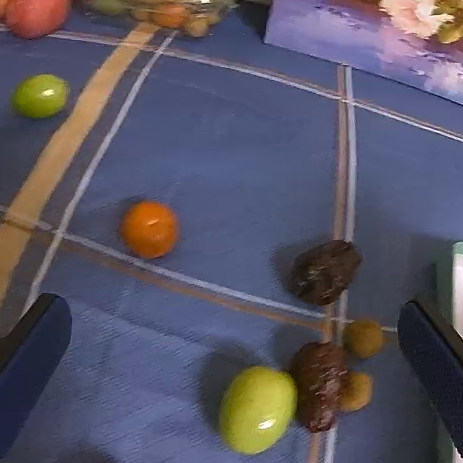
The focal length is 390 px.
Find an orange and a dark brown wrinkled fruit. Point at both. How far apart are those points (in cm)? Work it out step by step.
Orange: at (151, 223), depth ≈ 24.0 cm
Dark brown wrinkled fruit: at (322, 272), depth ≈ 23.3 cm
Gap across the image ≈ 11.0 cm
Depth gap = 24.0 - 23.3 = 0.7 cm
Distance = sqrt(gap across the image^2 + depth gap^2) = sqrt(11.0^2 + 0.7^2) = 11.0 cm
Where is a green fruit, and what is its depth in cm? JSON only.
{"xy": [258, 402], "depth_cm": 17.5}
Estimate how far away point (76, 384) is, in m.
0.193
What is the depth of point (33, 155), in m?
0.285
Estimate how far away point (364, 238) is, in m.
0.283
